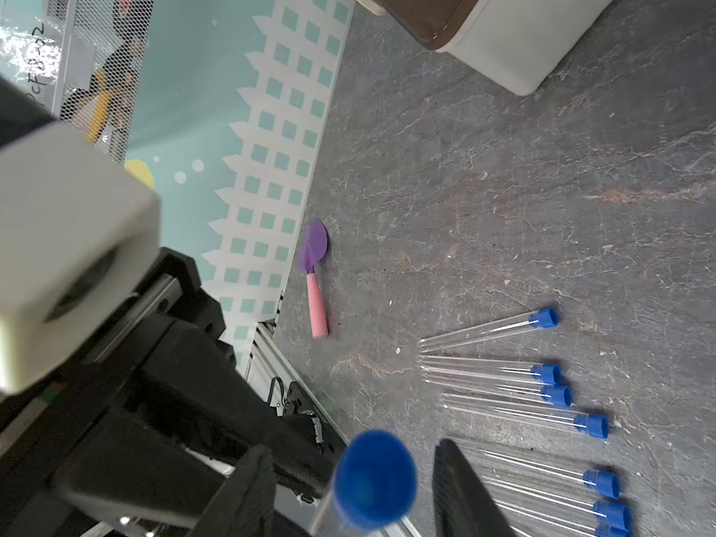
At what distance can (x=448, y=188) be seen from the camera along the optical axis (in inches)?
17.38

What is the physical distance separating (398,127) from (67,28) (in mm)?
417

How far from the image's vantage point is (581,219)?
32.1 centimetres

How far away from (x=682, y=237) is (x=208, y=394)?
1.051 feet

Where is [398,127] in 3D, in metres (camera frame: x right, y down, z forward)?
(0.056, -0.188, 0.529)

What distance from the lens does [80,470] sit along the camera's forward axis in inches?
3.72

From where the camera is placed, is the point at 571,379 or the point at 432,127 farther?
the point at 432,127

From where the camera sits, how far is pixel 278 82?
0.711 m

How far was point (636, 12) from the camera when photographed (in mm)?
306

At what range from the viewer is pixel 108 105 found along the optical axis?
1.534ft

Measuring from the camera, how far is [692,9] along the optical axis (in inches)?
10.91

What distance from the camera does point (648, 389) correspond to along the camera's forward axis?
0.271 meters

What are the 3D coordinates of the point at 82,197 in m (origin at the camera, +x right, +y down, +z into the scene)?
(-0.043, -0.010, 0.056)

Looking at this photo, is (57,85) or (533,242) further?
(57,85)

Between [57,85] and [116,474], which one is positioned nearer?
[116,474]

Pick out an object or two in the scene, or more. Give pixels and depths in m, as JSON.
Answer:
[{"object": "test tubes", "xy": [475, 330], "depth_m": 0.388}]

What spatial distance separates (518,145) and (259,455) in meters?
0.375

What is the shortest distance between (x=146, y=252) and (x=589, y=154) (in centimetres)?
35.9
